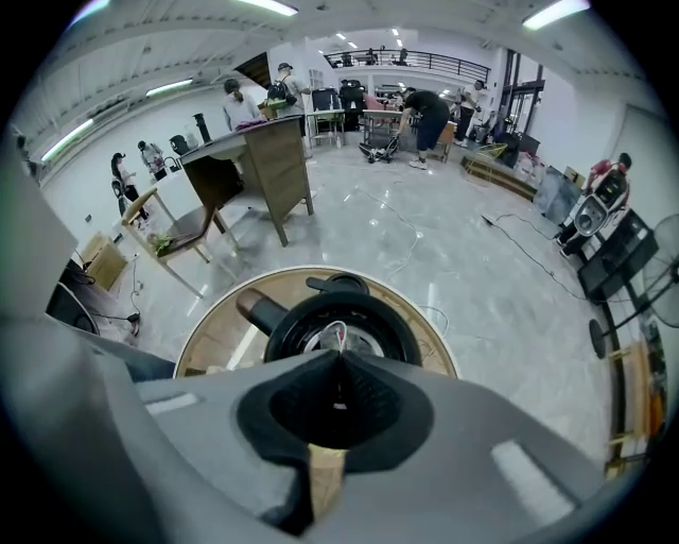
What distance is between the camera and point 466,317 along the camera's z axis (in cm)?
72.3

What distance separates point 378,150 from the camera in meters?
2.25

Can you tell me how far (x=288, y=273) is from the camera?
1.262 ft

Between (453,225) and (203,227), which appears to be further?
(453,225)

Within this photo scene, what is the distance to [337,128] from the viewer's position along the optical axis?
9.727ft

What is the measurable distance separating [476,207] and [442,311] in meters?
1.53

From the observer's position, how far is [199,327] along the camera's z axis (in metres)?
0.31

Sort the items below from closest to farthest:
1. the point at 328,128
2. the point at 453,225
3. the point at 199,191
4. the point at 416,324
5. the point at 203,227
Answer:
the point at 416,324
the point at 203,227
the point at 199,191
the point at 453,225
the point at 328,128

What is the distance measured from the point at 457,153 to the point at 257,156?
4301 millimetres

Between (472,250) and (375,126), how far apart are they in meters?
3.26

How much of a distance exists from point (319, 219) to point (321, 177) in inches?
38.07

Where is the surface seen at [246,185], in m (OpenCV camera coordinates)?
(-0.890, -0.813, 1.331)

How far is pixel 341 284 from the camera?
0.942 feet

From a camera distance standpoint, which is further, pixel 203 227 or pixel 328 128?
pixel 328 128

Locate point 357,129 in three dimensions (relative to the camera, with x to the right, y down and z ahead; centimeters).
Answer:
(45.3, -331.8, 306.9)

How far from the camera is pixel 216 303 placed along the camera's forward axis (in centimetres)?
34.3

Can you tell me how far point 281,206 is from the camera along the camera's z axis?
0.95 m

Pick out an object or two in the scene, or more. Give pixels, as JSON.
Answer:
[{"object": "tea bag", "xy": [335, 332]}, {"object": "open teapot", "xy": [284, 332]}]
